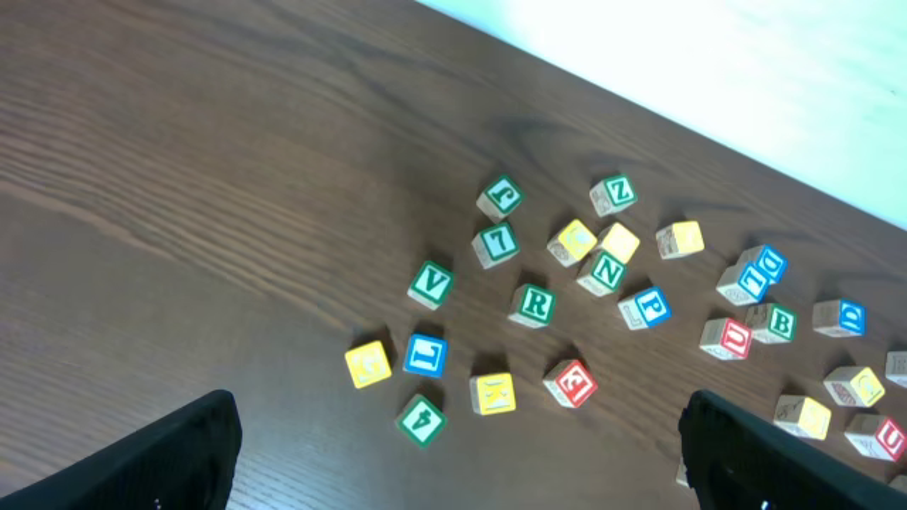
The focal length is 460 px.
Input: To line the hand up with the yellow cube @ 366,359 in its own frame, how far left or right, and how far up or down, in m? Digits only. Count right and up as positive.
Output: -0.072, -0.165
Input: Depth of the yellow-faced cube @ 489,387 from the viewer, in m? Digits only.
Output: 0.382
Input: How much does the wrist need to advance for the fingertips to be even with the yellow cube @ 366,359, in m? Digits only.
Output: 0.224
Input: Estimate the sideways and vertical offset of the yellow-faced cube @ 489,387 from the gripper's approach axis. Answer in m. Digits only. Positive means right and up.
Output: 0.027, -0.195
